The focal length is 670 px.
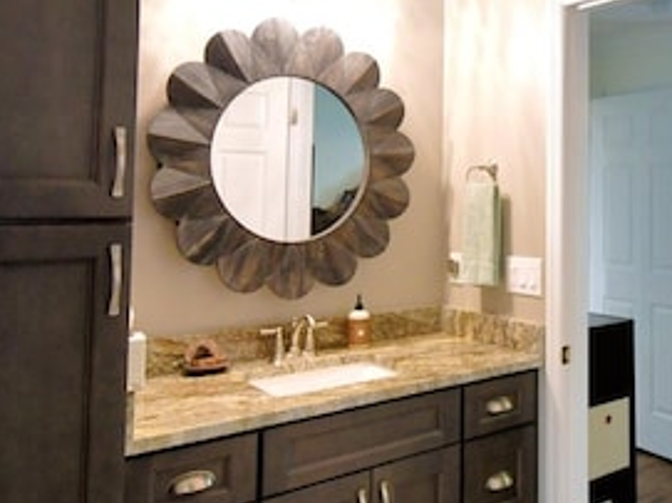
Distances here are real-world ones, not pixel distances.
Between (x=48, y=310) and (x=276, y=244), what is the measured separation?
1.01 metres

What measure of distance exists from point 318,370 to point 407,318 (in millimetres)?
471

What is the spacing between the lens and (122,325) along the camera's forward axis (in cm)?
143

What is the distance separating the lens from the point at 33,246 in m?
1.35

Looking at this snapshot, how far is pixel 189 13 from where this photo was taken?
2183mm

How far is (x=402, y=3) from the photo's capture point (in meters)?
2.49

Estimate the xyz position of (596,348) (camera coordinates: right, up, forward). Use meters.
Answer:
(1.08, -0.40, 2.65)

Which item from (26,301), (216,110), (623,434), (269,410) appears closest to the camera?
(26,301)

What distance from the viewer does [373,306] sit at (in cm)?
253

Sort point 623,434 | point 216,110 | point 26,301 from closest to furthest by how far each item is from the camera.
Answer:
point 26,301 → point 216,110 → point 623,434

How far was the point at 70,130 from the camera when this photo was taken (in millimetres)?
1358

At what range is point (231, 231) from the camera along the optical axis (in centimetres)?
226

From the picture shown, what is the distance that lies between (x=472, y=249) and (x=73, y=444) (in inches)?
53.9

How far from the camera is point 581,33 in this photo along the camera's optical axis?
2.08 m

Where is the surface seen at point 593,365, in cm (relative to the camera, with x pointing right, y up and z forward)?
(107, -47, 266)

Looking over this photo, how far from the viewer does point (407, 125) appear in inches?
99.8

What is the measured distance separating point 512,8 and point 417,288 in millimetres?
1114

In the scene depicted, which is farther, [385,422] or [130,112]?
[385,422]

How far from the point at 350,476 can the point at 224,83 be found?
1.24 metres

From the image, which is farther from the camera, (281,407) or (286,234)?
(286,234)

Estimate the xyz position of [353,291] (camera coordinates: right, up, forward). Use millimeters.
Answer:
(87, -134, 2497)

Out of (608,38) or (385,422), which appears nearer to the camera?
(385,422)

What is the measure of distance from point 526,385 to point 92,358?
132cm
